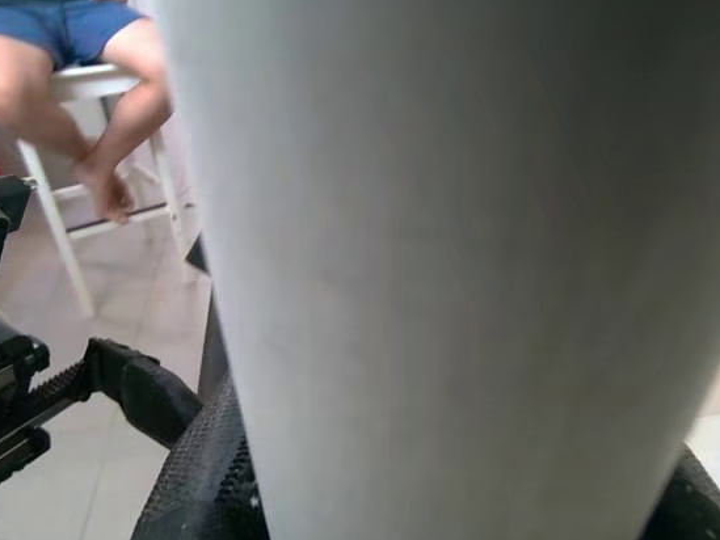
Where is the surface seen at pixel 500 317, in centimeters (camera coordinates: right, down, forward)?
(1.3, 0.4, 4.8)

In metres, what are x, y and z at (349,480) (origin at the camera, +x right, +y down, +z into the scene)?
(-0.001, 0.024, 0.059)

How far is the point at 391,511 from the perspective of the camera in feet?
0.198

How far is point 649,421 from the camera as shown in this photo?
0.056 metres

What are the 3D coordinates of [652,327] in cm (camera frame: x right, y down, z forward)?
(2.8, 0.5, 5.0)

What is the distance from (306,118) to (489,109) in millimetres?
15

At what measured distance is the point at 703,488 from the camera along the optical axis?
64 millimetres

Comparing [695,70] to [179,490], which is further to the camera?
[179,490]

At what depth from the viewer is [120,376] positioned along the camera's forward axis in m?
0.217

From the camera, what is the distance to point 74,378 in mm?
212

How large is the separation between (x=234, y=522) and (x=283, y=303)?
0.028 metres

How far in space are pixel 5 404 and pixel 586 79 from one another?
215mm

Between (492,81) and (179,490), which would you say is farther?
(179,490)

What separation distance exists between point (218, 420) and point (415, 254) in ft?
0.121

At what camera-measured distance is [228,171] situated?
0.051 m

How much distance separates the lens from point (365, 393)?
5.4cm

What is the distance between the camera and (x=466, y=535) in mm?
61

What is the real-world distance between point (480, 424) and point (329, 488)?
0.020 meters

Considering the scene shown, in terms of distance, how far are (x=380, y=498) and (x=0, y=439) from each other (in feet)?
0.599

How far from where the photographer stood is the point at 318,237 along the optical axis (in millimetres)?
49
